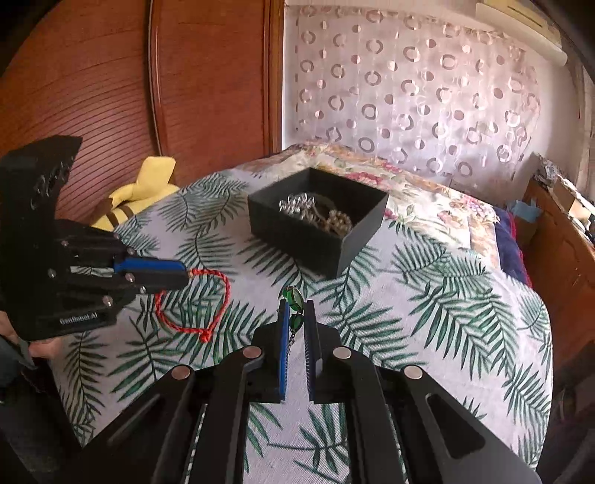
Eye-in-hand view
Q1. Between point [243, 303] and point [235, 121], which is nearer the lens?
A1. Point [243, 303].

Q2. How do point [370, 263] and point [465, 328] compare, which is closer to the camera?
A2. Point [465, 328].

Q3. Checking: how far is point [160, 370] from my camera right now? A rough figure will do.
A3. 15 cm.

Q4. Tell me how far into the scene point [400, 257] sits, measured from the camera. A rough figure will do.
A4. 26 cm.

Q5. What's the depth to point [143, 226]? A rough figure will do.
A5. 31 cm.

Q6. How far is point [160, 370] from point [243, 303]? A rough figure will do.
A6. 11 cm.

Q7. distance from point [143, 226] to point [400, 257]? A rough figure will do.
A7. 38 cm.

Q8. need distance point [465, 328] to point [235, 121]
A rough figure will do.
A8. 125 cm.

